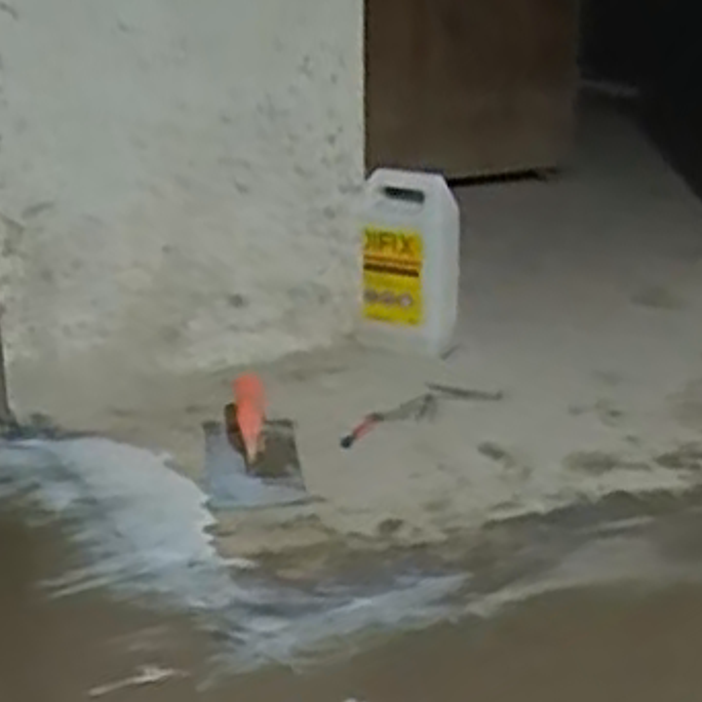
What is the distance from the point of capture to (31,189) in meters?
1.595

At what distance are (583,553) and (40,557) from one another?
1.938 ft

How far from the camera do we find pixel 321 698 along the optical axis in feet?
3.328

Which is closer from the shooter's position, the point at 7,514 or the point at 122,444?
the point at 7,514

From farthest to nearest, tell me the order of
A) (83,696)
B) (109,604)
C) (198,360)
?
(198,360), (109,604), (83,696)

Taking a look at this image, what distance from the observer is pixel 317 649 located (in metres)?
1.088

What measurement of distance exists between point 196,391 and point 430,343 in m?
0.364

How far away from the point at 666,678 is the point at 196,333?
2.876 feet

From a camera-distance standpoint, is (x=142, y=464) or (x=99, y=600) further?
(x=142, y=464)

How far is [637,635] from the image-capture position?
107.6 cm

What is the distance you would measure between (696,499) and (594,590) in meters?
0.263

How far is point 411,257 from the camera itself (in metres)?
1.758

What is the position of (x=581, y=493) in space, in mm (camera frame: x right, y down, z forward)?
(274, 169, 1387)

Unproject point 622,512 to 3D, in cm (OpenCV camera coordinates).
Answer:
(30.9, 18.3, 132.2)

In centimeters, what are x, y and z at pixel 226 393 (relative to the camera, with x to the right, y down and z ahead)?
(-17.9, 6.2, 173.4)

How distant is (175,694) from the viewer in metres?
1.037

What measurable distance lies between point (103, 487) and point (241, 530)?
0.762ft

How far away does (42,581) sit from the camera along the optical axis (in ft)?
4.112

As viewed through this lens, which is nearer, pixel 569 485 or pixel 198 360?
pixel 569 485

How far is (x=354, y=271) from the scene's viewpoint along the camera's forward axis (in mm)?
1719

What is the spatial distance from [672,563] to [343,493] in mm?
407

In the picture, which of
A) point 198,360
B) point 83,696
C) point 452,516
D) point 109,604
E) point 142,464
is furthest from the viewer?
point 198,360

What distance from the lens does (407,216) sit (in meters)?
1.861
